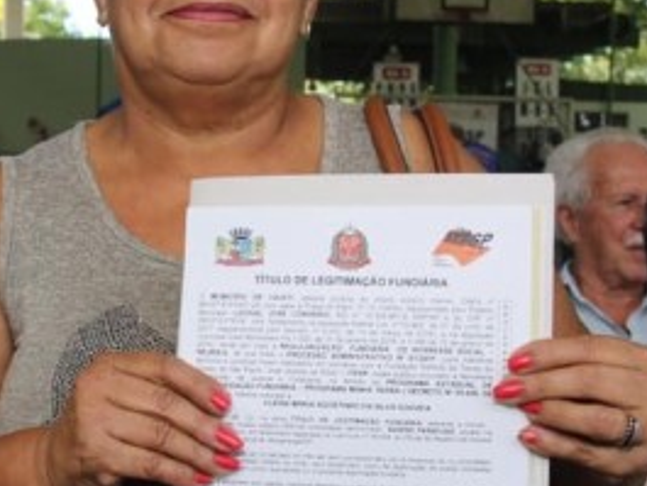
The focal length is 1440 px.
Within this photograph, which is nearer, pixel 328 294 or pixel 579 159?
pixel 328 294

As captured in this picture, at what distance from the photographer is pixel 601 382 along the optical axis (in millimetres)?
1086

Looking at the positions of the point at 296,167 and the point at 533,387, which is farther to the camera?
the point at 296,167

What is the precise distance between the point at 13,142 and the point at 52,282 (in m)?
17.8

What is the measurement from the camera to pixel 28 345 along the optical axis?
1.30 meters

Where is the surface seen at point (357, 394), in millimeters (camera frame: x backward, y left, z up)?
(-1108, -26, -116)

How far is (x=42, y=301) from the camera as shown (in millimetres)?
1295

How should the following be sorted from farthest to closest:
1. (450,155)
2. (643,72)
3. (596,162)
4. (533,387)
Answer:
(643,72)
(596,162)
(450,155)
(533,387)

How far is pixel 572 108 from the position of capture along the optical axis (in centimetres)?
1614

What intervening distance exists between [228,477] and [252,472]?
0.02m

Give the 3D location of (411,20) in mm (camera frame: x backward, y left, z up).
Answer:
(-18620, -1121, 2850)

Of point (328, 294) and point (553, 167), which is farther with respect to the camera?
point (553, 167)

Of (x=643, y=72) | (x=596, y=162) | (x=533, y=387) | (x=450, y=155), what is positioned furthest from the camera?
(x=643, y=72)

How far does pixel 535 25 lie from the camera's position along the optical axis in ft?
62.6

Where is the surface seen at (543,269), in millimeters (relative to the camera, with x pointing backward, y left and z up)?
(-1115, -167, -21)

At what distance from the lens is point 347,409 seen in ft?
3.64

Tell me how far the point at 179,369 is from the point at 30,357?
252mm

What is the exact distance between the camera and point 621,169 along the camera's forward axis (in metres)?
3.69

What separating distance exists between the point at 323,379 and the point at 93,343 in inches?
10.5

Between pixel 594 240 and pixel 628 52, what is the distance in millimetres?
13733

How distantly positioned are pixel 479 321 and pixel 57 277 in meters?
0.41

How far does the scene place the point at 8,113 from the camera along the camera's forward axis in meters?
18.7

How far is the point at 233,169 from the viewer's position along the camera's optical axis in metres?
1.39
